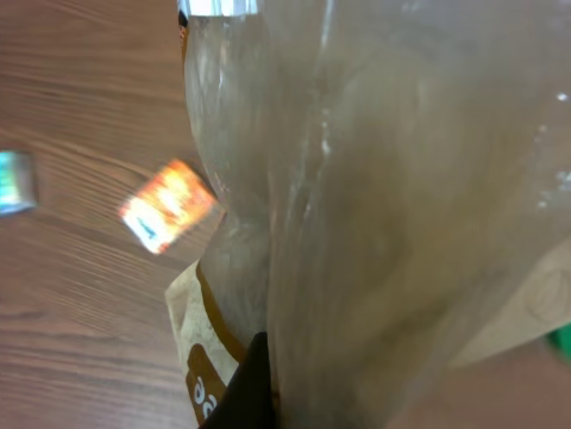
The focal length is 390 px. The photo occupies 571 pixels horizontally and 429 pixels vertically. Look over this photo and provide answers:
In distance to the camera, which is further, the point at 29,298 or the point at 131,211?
the point at 29,298

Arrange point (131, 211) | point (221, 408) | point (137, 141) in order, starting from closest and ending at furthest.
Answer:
point (221, 408)
point (131, 211)
point (137, 141)

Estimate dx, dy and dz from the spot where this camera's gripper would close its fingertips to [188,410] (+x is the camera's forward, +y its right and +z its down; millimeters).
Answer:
(283, -98, 155)

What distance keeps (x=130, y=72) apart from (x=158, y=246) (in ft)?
0.58

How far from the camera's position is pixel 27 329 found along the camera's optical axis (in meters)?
0.39

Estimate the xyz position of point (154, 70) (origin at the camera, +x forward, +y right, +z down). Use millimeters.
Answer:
(385, -129, -142)

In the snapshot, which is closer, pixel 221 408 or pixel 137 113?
pixel 221 408

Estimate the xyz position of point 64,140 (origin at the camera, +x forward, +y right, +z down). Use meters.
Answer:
(0.388, -0.217, -0.073)

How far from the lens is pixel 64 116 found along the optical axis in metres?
0.39

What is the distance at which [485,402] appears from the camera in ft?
1.20

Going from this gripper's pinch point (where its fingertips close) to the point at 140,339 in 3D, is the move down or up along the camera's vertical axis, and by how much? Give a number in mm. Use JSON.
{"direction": "down", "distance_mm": 87}

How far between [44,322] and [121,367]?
8.8cm

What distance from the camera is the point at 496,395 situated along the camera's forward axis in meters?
0.36

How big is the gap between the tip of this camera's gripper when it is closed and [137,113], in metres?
0.35

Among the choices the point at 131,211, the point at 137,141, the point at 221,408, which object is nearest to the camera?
the point at 221,408

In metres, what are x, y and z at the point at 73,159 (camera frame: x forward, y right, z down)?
(0.387, -0.208, -0.055)

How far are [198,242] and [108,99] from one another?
16.7 cm

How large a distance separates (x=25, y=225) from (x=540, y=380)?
52.8 centimetres

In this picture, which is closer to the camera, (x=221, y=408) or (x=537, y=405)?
(x=221, y=408)

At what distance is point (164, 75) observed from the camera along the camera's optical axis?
1.262ft

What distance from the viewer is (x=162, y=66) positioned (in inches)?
15.15

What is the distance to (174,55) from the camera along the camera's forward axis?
15.14 inches

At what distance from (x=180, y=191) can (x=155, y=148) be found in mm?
65

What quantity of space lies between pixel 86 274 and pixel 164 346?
0.10 metres

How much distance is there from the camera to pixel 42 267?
387 millimetres

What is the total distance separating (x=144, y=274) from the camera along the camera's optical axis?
0.38 m

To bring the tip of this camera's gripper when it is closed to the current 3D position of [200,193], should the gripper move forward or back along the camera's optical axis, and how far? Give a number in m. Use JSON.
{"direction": "forward", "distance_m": 0.257}
